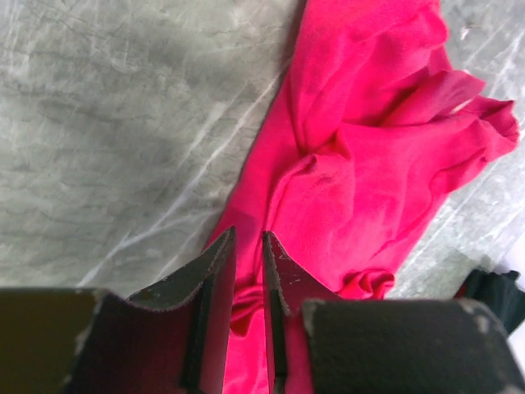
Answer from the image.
the cloth at [374, 130] side relative to gripper (left/right):
right
camera-to-cloth at [374, 130] distance:
7 in
